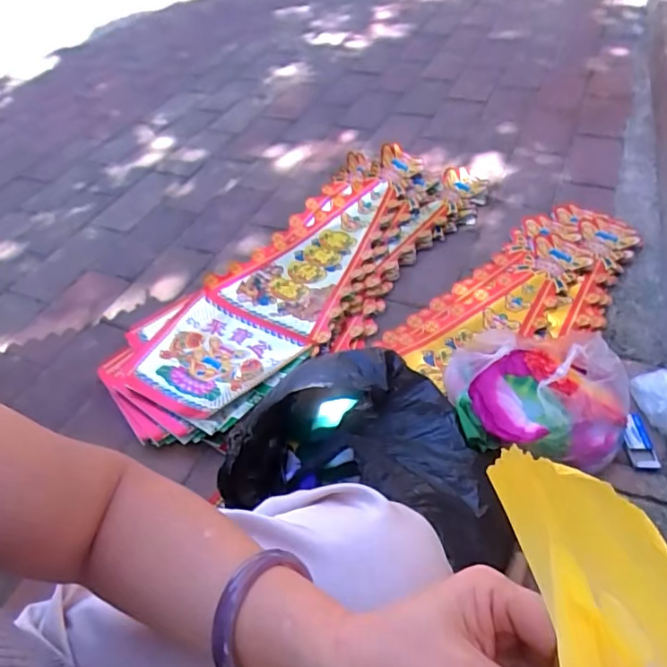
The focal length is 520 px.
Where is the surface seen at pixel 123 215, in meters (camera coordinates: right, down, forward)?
(-0.595, -0.334, 1.467)

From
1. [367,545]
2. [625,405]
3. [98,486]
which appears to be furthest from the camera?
[625,405]

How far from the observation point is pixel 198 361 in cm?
100.3

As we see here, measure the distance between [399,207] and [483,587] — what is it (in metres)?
1.176

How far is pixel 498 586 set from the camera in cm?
22.5

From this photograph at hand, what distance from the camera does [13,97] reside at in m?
1.950

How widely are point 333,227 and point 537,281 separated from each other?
493 millimetres

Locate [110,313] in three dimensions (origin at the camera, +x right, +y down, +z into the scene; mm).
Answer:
(-510, -46, 1187)

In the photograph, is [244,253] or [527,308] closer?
[527,308]

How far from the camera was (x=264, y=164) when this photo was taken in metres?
1.633

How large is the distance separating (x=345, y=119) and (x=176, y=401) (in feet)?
4.009

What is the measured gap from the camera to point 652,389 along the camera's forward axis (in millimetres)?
865

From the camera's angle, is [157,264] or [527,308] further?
[157,264]

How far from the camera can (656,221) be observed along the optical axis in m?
1.248

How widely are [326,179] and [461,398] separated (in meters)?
0.920

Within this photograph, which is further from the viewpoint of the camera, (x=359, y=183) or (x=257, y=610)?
(x=359, y=183)

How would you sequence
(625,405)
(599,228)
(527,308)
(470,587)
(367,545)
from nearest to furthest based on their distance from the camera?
(470,587) < (367,545) < (625,405) < (527,308) < (599,228)

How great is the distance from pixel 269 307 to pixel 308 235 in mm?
265

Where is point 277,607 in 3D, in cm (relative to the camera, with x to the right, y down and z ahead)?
(-2.7, 13.4, 25.3)

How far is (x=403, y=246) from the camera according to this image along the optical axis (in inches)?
48.65

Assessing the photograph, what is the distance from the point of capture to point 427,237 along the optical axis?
1256 mm

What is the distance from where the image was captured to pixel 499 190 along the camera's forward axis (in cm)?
138.8

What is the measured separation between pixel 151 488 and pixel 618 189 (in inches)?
56.30
